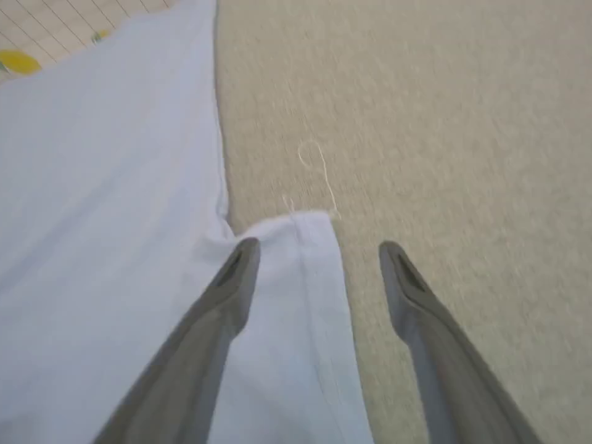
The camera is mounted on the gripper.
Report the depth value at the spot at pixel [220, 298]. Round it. about 0.08 meters
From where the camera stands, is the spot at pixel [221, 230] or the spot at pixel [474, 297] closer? the spot at pixel [474, 297]
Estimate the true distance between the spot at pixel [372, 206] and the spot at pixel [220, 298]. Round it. about 0.11 meters
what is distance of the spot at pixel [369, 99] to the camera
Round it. about 0.20 meters
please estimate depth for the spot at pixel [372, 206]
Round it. about 0.17 meters
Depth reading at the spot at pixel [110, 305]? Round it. about 0.19 meters
